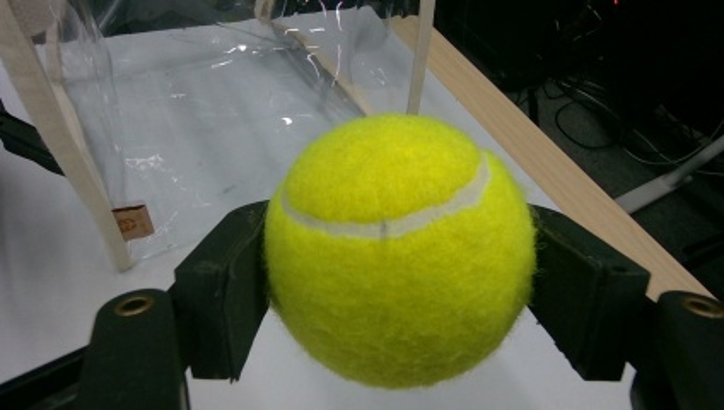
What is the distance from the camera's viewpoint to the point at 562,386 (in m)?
0.26

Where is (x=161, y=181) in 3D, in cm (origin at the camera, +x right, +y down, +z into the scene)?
(-16.1, -1.8, 29.7)

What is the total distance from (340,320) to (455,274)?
23 millimetres

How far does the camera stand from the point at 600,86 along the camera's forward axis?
5.584 ft

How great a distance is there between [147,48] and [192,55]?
0.04 meters

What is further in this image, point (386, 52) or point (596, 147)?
point (596, 147)

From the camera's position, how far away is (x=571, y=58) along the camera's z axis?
164.6 cm

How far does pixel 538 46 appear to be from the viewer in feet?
4.80

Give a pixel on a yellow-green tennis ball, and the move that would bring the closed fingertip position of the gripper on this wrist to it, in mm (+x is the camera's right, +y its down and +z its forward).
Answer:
(400, 248), offset (-2, 1, -48)

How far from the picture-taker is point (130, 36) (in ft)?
1.25

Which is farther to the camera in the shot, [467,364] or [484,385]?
[484,385]

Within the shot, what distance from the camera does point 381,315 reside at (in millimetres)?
67

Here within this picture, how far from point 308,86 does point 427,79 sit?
0.14 meters

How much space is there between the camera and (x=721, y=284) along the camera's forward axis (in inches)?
46.07

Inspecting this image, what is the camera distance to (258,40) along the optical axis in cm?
41.6

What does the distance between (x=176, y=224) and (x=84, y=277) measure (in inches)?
2.58

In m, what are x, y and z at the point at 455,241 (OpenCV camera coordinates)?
(0.017, 0.007, 0.066)

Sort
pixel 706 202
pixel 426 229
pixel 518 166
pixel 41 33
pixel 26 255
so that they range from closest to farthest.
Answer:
1. pixel 426 229
2. pixel 41 33
3. pixel 26 255
4. pixel 518 166
5. pixel 706 202
